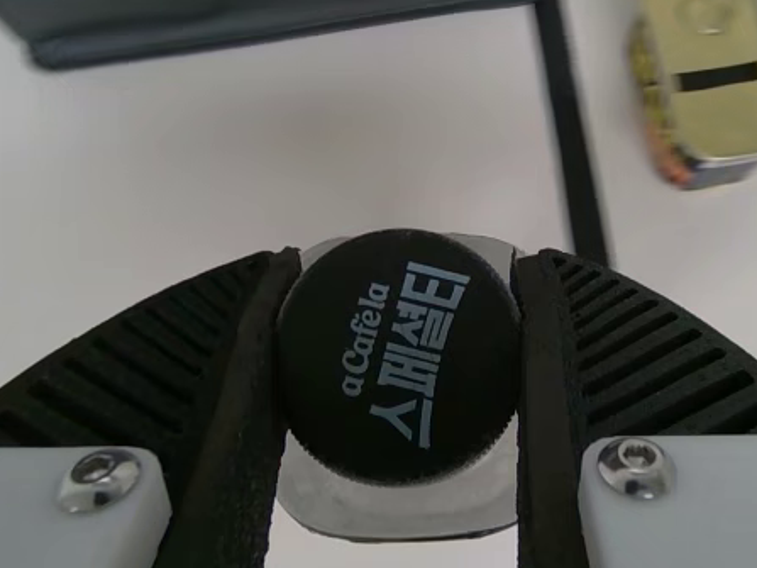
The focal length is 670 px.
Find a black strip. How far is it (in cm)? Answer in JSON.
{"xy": [583, 212], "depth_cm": 33.7}
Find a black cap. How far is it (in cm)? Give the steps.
Position in the image: (398, 326)
Edge pixels: (398, 231), (398, 484)
Span in pixels = 484 − 231 = 253 px
Physical span ≈ 3.6 cm
Depth = focal length × physical span ÷ span in pixels = 670 × 3.6 ÷ 253 = 9.5 cm
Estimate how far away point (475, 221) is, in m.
0.340
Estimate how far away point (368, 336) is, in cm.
9.6
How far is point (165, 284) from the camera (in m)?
0.342
